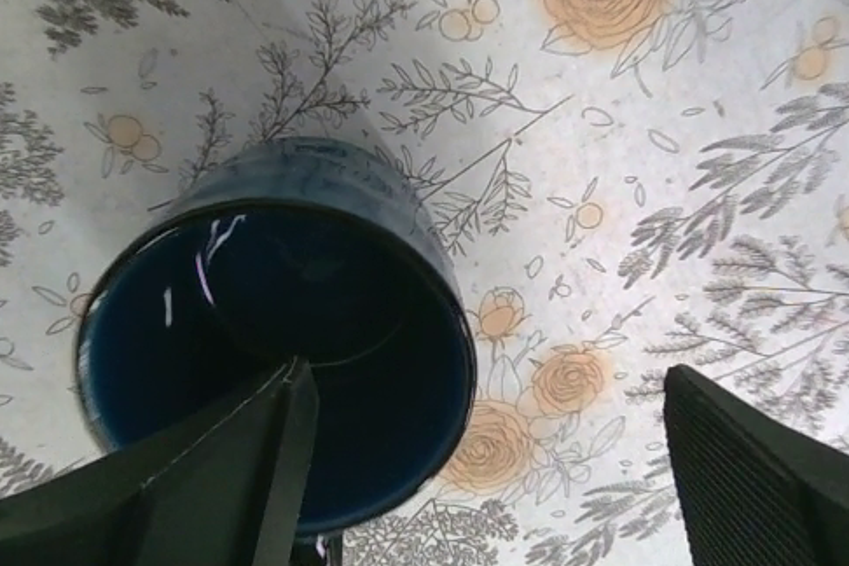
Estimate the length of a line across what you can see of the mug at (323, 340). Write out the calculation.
Physical span: about 8.2 cm
Opposite edges: (130, 248), (468, 410)
Apparent span = sqrt((468 - 130)^2 + (410 - 248)^2) = 375 px
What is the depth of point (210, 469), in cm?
9.6
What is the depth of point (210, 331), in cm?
23.5
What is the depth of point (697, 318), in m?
0.280
